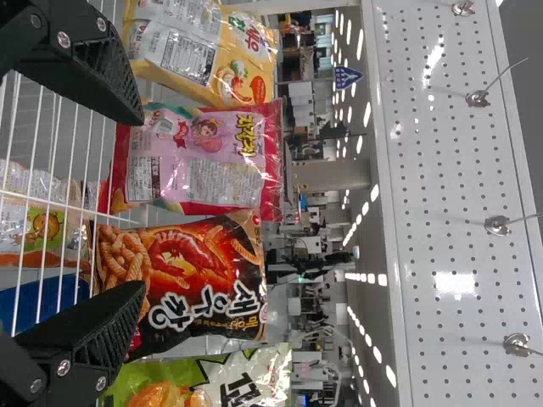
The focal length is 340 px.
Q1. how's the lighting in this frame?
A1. It's lit by rows of bright ceiling lights, with some glare on the white perforated panel.

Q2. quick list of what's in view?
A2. Several colorful snack bags, a white wire rack, a white perforated panel, two black gripper fingers, and a room with ceiling lights behind.

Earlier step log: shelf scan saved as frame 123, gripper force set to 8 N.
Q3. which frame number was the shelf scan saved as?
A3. Frame 123

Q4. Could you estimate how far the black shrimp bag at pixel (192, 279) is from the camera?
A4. Roughly 15.3 in.

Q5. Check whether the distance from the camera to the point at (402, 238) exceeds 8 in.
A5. Yes.

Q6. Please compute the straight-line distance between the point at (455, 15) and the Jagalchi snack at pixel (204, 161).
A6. Roughly 16.8 in.

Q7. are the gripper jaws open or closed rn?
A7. They're open, with a clear gap between the two black fingers.

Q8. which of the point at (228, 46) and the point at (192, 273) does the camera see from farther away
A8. The point at (228, 46).

